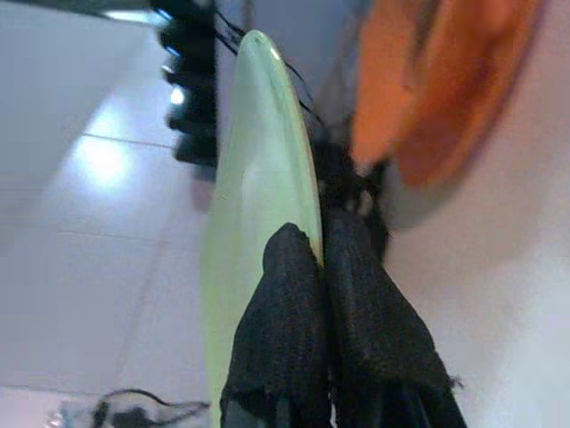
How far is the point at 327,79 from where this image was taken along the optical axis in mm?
561

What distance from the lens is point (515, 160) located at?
0.209 metres

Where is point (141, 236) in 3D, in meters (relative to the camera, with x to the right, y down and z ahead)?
(-0.340, 0.049, 0.817)

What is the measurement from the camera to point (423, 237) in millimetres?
324

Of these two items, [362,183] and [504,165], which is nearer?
[504,165]

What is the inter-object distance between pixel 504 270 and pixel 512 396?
6.7 centimetres

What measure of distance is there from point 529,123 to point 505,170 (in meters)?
0.030

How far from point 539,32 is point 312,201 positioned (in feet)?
0.659

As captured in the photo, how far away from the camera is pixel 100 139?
3.031ft

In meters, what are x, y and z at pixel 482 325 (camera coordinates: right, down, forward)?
(0.119, 0.068, 0.223)

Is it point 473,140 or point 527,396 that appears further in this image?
point 473,140

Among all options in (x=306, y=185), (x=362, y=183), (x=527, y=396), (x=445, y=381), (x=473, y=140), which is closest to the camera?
(x=445, y=381)

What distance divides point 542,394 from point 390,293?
0.162 m

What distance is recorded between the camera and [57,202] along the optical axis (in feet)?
2.778

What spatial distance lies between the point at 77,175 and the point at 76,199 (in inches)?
2.63

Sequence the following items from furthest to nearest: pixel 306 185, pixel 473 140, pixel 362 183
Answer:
pixel 362 183 > pixel 473 140 > pixel 306 185

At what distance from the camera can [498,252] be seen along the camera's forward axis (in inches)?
8.49

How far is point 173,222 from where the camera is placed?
83.6 cm

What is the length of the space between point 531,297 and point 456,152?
110 mm

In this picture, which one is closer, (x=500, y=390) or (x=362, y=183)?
(x=500, y=390)

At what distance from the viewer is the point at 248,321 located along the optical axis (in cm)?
6.6

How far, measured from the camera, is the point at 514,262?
0.661 ft

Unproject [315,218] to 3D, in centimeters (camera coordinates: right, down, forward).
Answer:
(0.6, 0.1, 8.5)
